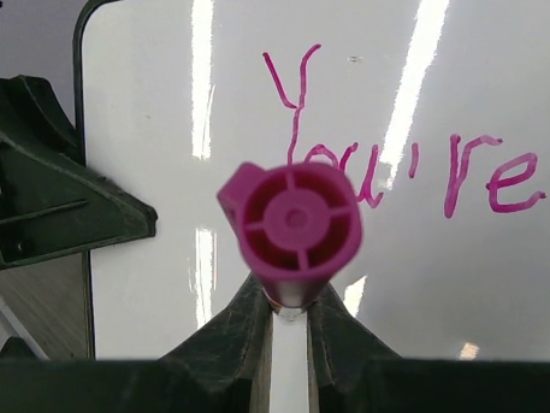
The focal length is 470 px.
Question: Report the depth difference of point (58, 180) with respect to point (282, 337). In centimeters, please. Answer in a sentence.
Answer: The depth offset of point (58, 180) relative to point (282, 337) is 3.3 cm.

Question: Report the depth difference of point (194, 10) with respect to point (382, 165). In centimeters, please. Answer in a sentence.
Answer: The depth offset of point (194, 10) relative to point (382, 165) is 3.7 cm.

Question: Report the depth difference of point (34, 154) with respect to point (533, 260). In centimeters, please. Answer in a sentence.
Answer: The depth offset of point (34, 154) relative to point (533, 260) is 8.4 cm.

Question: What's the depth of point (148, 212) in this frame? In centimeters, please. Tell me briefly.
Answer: The z-distance from the camera to point (148, 212) is 23.5 cm.

